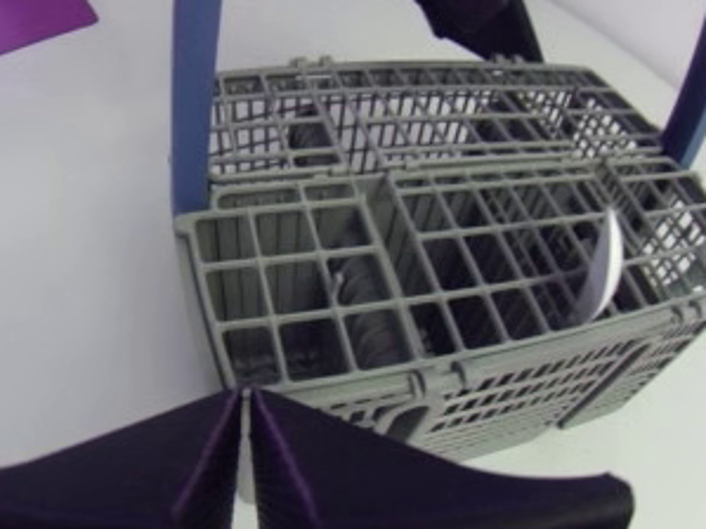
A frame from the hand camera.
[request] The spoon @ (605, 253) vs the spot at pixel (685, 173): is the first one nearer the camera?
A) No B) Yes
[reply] B
